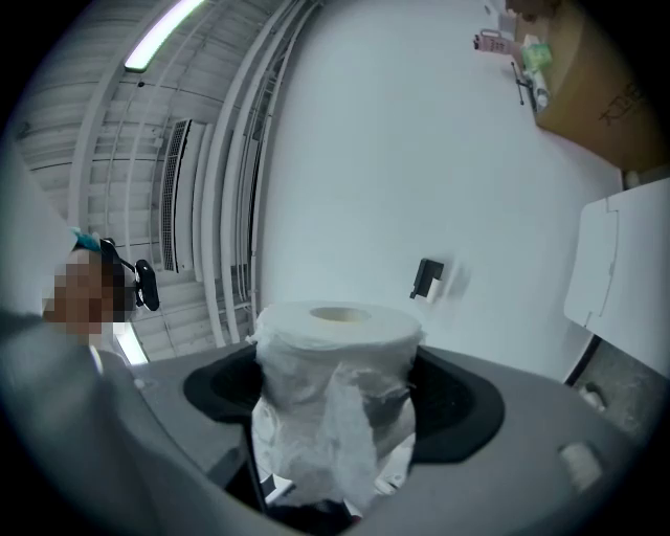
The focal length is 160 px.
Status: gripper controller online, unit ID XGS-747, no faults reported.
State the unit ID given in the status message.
XGS-747
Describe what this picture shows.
A fisheye view shows a roll of white paper held close to the camera in a room with white walls, exposed ceiling pipes, a cardboard box and a person with a blurred face at the left.
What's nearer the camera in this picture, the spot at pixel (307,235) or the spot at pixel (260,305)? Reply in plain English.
Between the spot at pixel (260,305) and the spot at pixel (307,235), the nearer to the camera turns out to be the spot at pixel (307,235).
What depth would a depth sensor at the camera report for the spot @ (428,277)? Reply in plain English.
The distance between the lens and the spot @ (428,277) is 708 mm.
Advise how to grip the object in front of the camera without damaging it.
Gently, without crushing or tearing it
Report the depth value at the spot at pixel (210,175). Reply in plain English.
Measured from the camera, the spot at pixel (210,175) is 1041 mm away.
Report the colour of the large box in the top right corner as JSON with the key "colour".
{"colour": "brown"}
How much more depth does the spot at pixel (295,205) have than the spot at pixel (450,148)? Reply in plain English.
Compared with the spot at pixel (450,148), the spot at pixel (295,205) is farther from the lens by 667 mm.
